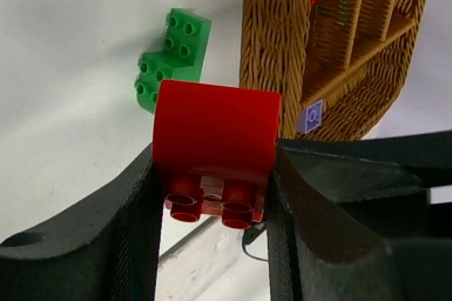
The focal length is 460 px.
<question>Cropping away the lower part of the picture bit by bit, which of the red lego located at x=214, y=132 or the green lego located at x=180, y=61 is the last to remain?</question>
<answer>The green lego</answer>
<question>Taking the top-left corner as the origin, which would have the maximum y pixel coordinate, the green lego located at x=180, y=61 or the red lego located at x=214, y=132?</question>
<answer>The red lego</answer>
